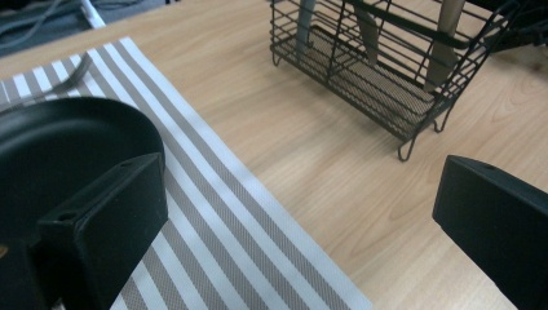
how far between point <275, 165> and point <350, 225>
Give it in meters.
0.089 m

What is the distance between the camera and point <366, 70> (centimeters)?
36.5 cm

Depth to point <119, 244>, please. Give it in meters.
0.065 m

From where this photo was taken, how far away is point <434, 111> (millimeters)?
250 mm

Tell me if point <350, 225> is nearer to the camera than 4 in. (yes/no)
no

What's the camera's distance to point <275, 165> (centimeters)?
27.7 cm

